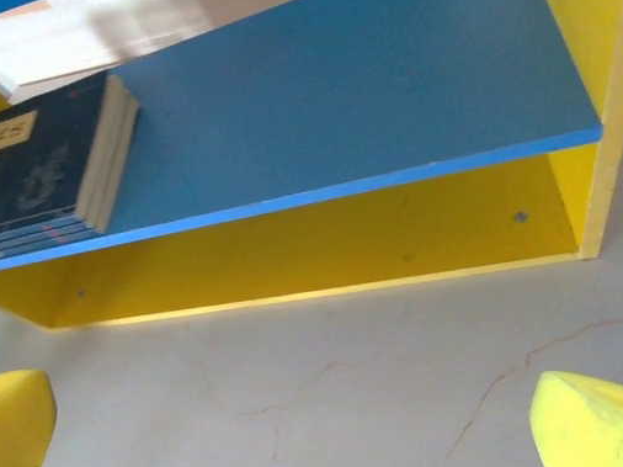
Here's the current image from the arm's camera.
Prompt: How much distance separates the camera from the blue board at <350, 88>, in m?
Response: about 0.304 metres

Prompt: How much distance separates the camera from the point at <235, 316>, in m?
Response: about 0.428 metres

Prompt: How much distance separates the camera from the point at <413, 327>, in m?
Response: about 0.367 metres

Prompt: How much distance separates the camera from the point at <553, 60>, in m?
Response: about 0.265 metres

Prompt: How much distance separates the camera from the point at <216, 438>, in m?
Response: about 0.377 metres

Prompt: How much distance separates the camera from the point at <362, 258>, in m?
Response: about 0.402 metres

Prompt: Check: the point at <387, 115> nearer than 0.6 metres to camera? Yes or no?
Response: yes

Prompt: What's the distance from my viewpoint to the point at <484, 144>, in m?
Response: about 0.255 metres

